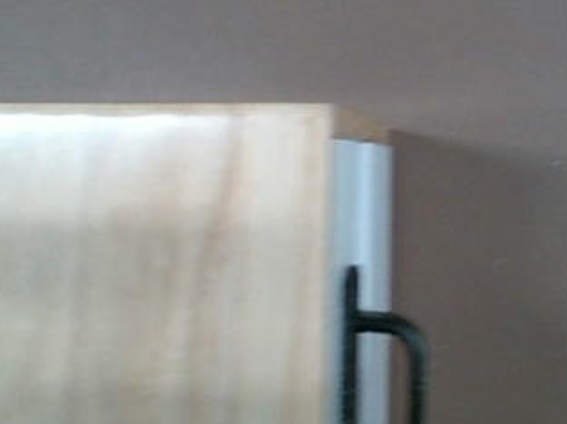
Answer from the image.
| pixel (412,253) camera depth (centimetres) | 44.4 |
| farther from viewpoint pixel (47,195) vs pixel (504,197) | pixel (504,197) |
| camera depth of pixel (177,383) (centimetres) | 25.9 |
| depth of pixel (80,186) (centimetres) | 26.3 |
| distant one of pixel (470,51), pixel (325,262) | pixel (470,51) |
